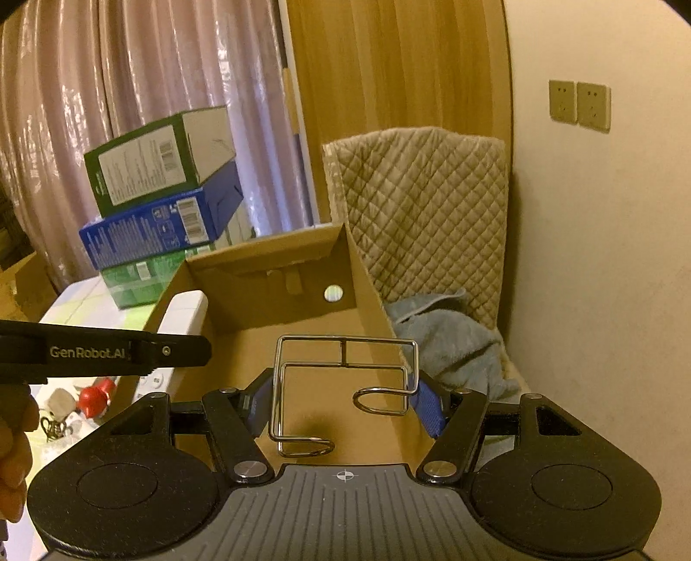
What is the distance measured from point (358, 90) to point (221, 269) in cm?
46.5

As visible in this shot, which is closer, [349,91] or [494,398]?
[349,91]

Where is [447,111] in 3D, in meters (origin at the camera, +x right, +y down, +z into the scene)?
(0.231, -0.417, 0.608)

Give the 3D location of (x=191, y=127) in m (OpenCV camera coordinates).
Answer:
(-0.232, -0.261, 0.404)

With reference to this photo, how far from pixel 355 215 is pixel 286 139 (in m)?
0.906

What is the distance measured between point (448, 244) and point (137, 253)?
0.641m

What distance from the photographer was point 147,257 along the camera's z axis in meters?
0.486

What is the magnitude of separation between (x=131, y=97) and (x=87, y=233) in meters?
1.135

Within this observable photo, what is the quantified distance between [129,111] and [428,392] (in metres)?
1.672

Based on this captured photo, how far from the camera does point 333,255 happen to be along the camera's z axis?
401 millimetres

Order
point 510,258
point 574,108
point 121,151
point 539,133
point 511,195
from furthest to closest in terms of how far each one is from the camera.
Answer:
point 510,258 > point 511,195 > point 539,133 > point 574,108 > point 121,151

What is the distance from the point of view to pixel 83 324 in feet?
1.708

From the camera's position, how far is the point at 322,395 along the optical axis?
0.316m

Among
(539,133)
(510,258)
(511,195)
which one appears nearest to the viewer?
(539,133)

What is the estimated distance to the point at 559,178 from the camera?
542 mm

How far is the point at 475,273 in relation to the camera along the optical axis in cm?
73.9

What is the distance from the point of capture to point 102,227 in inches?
17.31

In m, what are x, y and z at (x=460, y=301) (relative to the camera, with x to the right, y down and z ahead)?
(0.271, 0.005, 0.720)

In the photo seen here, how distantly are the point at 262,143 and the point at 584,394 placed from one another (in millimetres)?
1540

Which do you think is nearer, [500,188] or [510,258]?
[500,188]

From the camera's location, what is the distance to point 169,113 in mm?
1153

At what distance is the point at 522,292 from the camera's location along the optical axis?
2.582ft

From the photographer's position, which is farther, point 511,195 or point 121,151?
point 511,195
